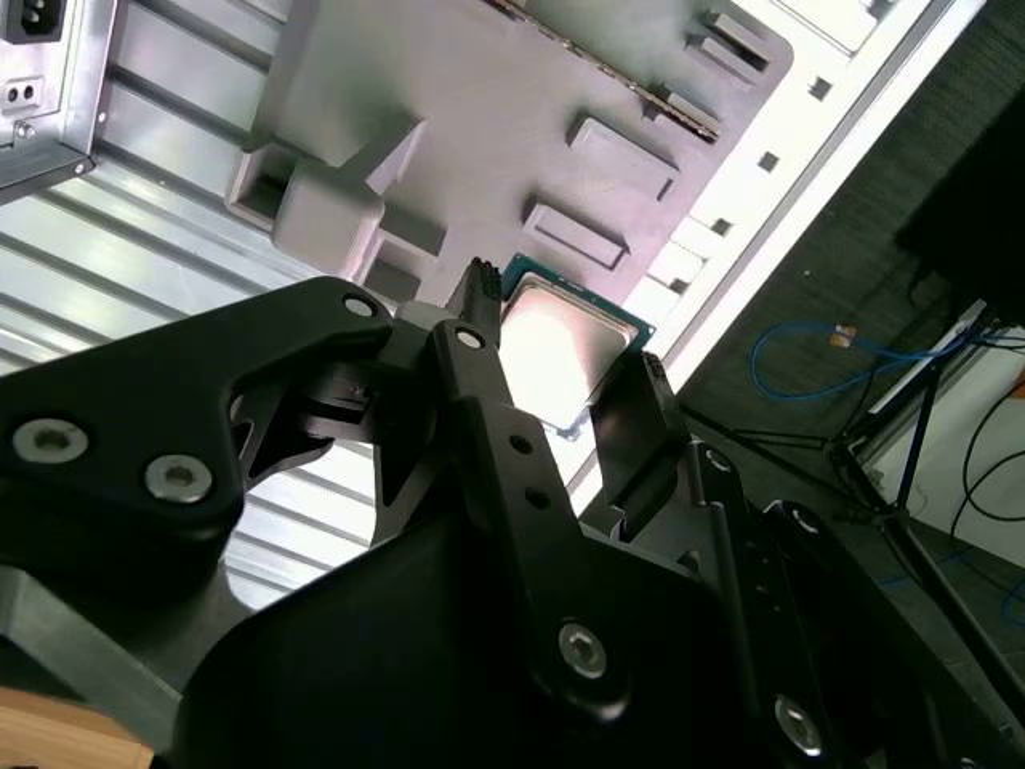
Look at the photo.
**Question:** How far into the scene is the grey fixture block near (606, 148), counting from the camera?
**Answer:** I'd estimate 31.0 cm.

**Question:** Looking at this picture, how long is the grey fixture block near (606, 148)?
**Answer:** 5.6 cm or so.

